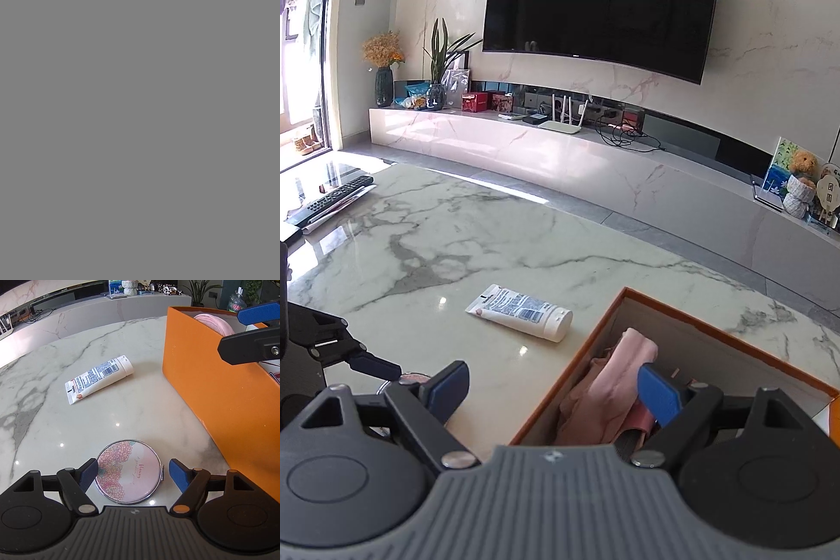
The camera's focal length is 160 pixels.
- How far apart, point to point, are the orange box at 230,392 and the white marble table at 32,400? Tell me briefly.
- Around 29.2 centimeters, point to point.
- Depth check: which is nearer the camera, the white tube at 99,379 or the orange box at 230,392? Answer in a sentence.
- The orange box is nearer.
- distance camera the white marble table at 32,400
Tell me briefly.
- Maybe 23.6 centimeters.
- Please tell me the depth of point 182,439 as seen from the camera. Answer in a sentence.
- The camera is 19.3 centimeters from point 182,439.
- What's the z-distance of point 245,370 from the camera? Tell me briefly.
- Maybe 11.0 centimeters.
